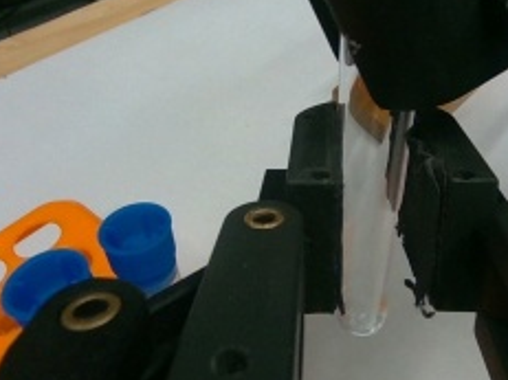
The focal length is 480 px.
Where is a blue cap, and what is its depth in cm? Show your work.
Location: (56, 269)
Endpoints: (3, 309), (79, 253)
Span in the image = sqrt((79 - 3)^2 + (309 - 253)^2) = 94 px
Actual span: about 1.8 cm
Distance = focal length * actual span / span in the image = 480 * 1.8 / 94 = 9.2 cm
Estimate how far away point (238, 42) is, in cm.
39.6
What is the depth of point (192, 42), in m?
0.396
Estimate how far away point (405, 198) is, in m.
0.091
